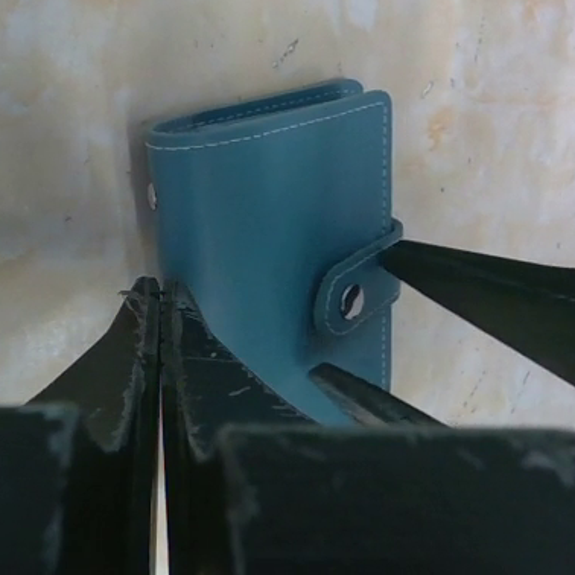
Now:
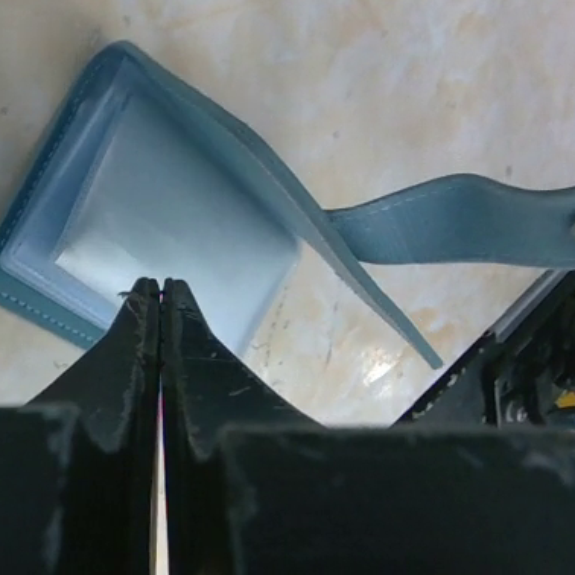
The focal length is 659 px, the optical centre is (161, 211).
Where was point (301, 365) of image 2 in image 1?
hidden
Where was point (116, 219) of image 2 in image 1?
hidden
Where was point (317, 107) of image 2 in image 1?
[553, 213]
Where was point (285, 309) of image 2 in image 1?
[477, 394]
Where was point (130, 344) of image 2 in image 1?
on the gripper
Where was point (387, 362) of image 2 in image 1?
hidden
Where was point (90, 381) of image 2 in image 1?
on the gripper
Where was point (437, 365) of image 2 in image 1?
hidden
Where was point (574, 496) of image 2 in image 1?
on the gripper
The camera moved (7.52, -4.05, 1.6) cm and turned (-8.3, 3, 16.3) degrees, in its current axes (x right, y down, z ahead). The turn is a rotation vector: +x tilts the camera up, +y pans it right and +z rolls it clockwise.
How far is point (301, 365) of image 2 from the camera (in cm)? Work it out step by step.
Match in image 1: hidden, so can't triangulate
Depth: about 27.2 cm
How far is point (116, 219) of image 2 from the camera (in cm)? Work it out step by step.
Match in image 1: hidden, so can't triangulate
Depth: about 19.1 cm
